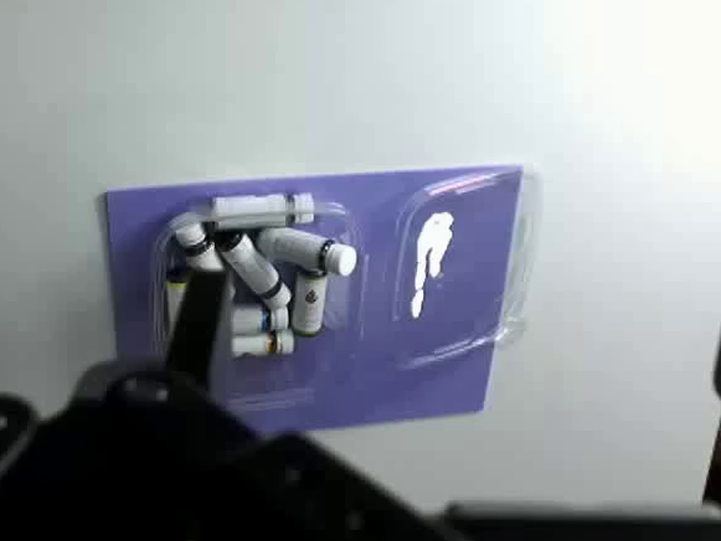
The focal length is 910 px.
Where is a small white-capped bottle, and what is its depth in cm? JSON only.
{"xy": [281, 210], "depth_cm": 67.1}
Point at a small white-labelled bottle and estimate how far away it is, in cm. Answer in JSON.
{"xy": [308, 281], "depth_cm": 70.6}
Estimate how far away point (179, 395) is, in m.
0.115
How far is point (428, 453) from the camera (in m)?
0.873
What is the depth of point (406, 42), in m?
0.645
